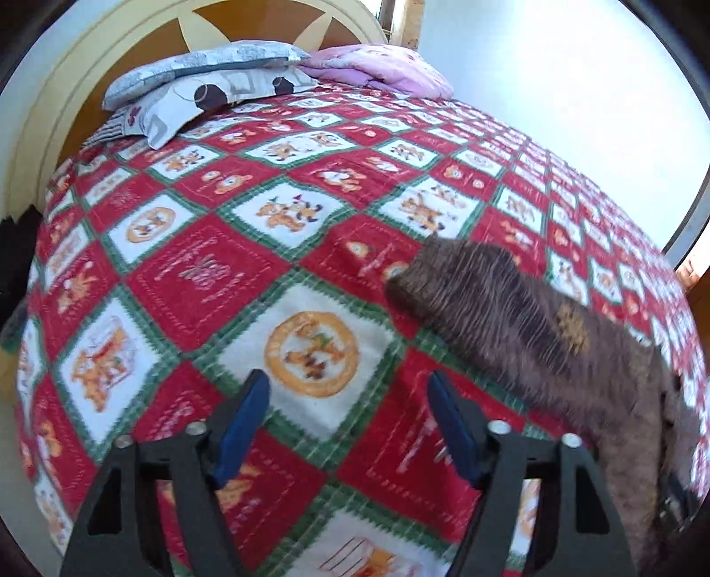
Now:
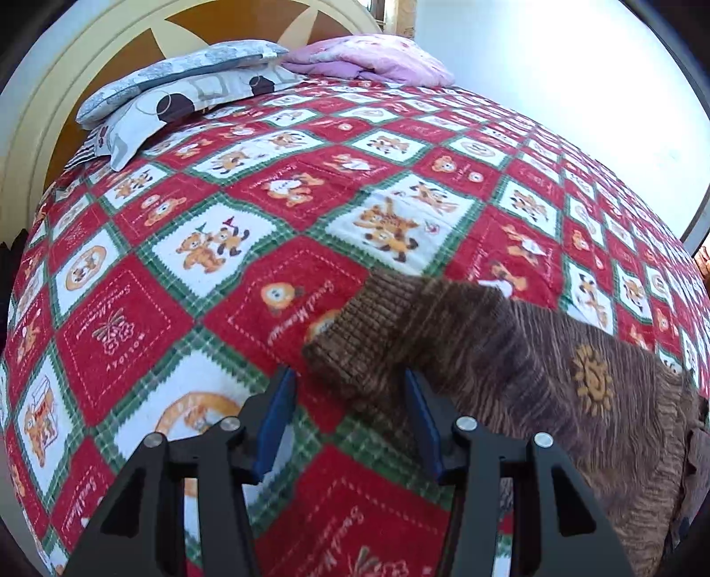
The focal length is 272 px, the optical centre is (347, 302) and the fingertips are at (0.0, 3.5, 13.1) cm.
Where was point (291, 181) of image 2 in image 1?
[341, 173]
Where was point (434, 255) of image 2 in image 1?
[456, 235]
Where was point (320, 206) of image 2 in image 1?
[369, 194]
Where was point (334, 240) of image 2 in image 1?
[386, 218]
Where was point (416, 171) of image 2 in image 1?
[432, 175]
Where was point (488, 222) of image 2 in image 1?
[490, 217]
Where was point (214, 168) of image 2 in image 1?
[270, 155]
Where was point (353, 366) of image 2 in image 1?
[424, 292]
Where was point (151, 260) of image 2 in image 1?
[232, 219]
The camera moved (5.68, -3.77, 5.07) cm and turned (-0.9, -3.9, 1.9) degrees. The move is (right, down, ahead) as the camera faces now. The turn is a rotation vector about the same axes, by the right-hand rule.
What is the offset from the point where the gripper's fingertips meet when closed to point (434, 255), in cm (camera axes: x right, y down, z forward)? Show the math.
Same point in image 1: (456, 235)
Lens distortion: too large to triangulate
Estimated depth ~ 17.5 cm
Right of the camera ~ 5.9 cm
Down from the camera ~ -3.2 cm
From the fingertips = (right, down, depth) - fingertips = (5.9, -3.2, 17.5) - (0.0, 3.5, 13.1) = (5.9, -6.7, 4.4) cm
Is that point where the fingertips would close? no
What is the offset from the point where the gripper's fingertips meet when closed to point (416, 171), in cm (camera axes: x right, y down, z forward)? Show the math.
Same point in image 1: (432, 175)
Lens distortion: too large to triangulate
Estimated depth ~ 25.8 cm
Right of the camera ~ 7.3 cm
Down from the camera ~ -14.0 cm
From the fingertips = (right, down, depth) - fingertips = (7.3, -14.0, 25.8) - (0.0, 3.5, 13.1) = (7.3, -17.5, 12.7) cm
Is that point where the fingertips would close? no
